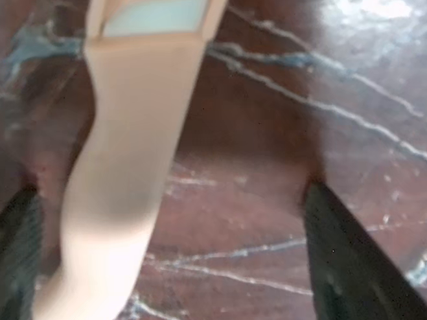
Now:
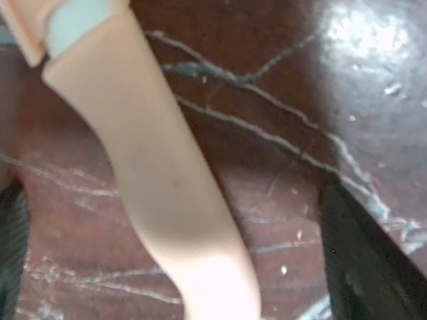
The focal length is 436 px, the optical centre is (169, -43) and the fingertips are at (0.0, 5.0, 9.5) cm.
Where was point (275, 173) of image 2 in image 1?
[369, 161]
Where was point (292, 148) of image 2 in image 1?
[392, 136]
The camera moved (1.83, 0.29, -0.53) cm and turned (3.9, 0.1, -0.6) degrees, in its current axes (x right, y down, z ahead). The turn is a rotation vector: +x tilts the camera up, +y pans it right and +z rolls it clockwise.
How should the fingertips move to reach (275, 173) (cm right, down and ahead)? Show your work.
Match in image 1: (369, 161)
Lens distortion: small
Corrected for the turn = (369, 161) rotated by (-3.9, -0.1, 0.6) degrees = (373, 200)
Disparity in x = 373 − 275 = 98 px
Pixels from centre = 373 − 169 = 204 px
Depth = (focal length × move right − pixels from centre × move ahead) / disparity = (436 × 1.83 − 204 × (-0.53)) / 98 = (797.88 − (-108.12)) / 98 = 906 / 98 = 9.2 cm
Right of the camera ≈ 2.2 cm
Down from the camera ≈ 4.3 cm
From the fingertips = (right, down, depth) − fingertips = (2.2, 4.3, 9.2) − (0.0, 5.0, 9.5) = (2.2, -0.7, -0.3) cm
Would the fingertips close on that exact spot? maybe
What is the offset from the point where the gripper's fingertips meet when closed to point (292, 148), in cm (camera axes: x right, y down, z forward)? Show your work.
Match in image 1: (392, 136)
Lens distortion: small
Corrected for the turn = (392, 136) rotated by (-3.9, -0.1, 0.6) degrees = (396, 174)
Disparity in x = 396 − 292 = 104 px
Pixels from centre = 396 − 169 = 227 px
Depth = (focal length × move right − pixels from centre × move ahead) / disparity = (436 × 1.83 − 227 × (-0.53)) / 104 = (797.88 − (-120.31)) / 104 = 918.19 / 104 = 8.8 cm
Right of the camera ≈ 2.5 cm
Down from the camera ≈ 3.6 cm
From the fingertips = (right, down, depth) − fingertips = (2.5, 3.6, 8.8) − (0.0, 5.0, 9.5) = (2.5, -1.4, -0.7) cm
Would the fingertips close on that exact spot? maybe
